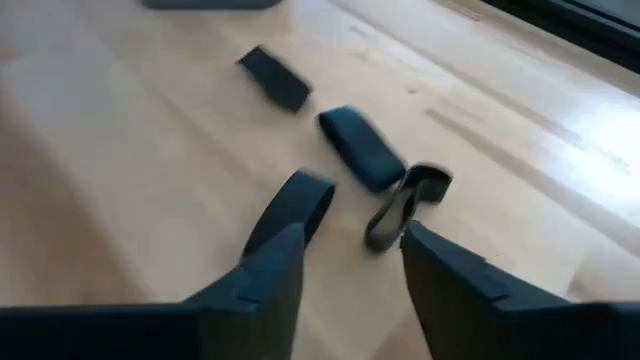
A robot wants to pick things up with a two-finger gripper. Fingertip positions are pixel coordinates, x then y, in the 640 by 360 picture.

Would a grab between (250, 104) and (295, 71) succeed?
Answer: Yes

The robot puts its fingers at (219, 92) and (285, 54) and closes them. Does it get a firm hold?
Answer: Yes

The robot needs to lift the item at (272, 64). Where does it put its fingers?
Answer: [[228, 109], [305, 63]]

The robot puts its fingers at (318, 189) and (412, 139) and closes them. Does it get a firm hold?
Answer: No

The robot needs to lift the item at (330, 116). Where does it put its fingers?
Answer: [[331, 107], [430, 217]]

